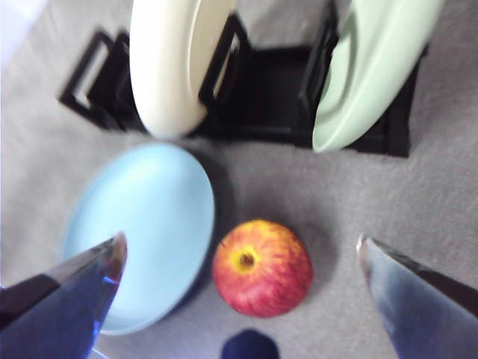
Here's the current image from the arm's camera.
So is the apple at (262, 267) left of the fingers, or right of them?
Compared with the jaws, the apple at (262, 267) is off to the right.
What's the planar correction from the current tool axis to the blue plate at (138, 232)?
The in-plane displacement from the gripper axis to the blue plate at (138, 232) amounts to 11.7 cm to the left and 11.9 cm down.
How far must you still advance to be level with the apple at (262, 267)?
In the pointing direction, the distance still to close between the jaws and the apple at (262, 267) is 7.9 cm.
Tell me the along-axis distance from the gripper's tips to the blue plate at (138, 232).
Along where the gripper points, the separation between its tips and the blue plate at (138, 232) is 21.2 cm.
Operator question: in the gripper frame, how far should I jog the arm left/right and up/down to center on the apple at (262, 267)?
In the gripper's own frame, pointing the fingers straight at the apple at (262, 267) calls for a shift of 1.2 cm to the right and 6.9 cm down.
